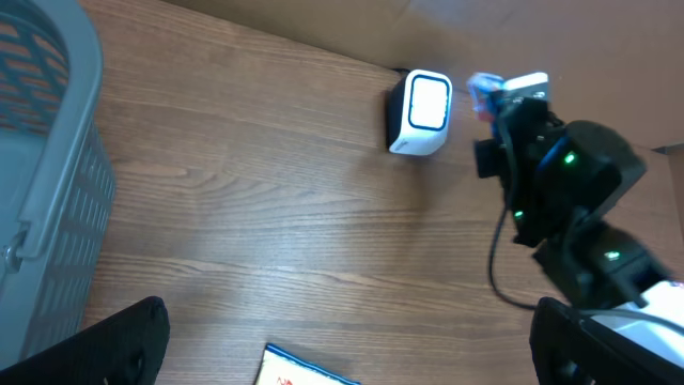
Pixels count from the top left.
| the basket located at (56, 166) ahead of fingertips along the approach axis | 11.7 cm. |
| L/R of the basket located at (56, 166) w.r.t. gripper | Left. |
